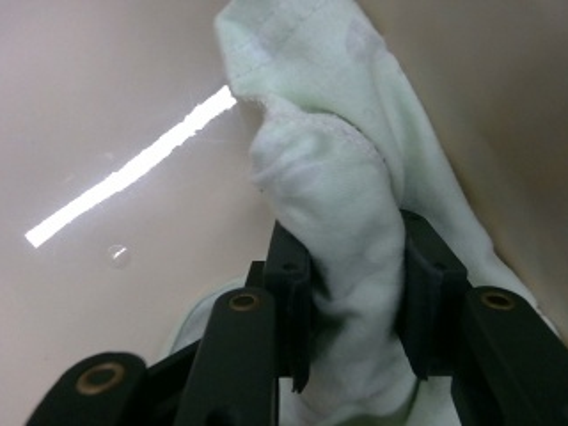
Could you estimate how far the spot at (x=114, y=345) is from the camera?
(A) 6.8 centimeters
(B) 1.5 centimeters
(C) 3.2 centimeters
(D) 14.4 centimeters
D
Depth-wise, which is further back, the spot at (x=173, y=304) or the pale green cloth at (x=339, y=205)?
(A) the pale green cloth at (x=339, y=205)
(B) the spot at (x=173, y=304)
B
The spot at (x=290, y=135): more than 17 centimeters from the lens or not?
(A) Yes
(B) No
B
